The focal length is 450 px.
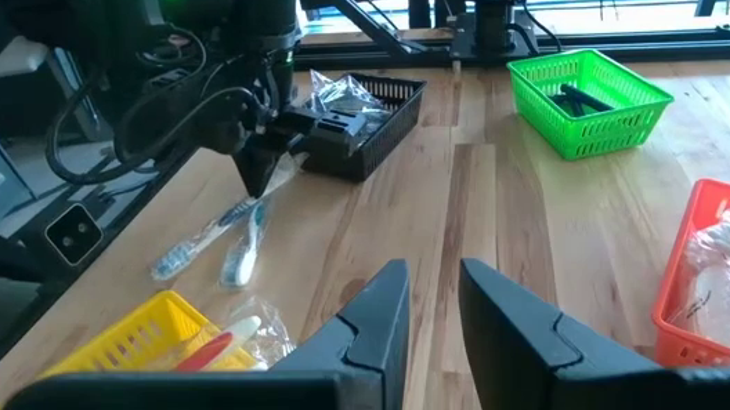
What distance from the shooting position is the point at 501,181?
1.409 ft

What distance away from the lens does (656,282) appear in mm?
310

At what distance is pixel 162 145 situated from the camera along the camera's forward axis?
29.3cm

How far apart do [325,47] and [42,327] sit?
0.545 m

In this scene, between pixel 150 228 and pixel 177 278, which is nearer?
pixel 177 278

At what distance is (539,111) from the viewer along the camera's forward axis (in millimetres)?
459

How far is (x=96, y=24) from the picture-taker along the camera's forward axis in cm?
27.4

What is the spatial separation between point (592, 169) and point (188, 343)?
0.380 meters

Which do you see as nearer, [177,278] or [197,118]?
[197,118]

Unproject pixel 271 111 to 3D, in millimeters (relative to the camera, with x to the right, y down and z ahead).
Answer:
(-72, -74, 355)

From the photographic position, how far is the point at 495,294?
81 millimetres

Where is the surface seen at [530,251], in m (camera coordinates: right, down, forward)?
(0.133, 0.038, 0.352)

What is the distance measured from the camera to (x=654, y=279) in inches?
12.30

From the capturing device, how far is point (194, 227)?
0.441 meters

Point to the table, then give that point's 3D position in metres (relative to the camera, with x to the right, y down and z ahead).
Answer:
[216,246], at (-0.134, 0.037, 0.415)

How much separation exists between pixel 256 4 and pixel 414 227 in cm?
21.5
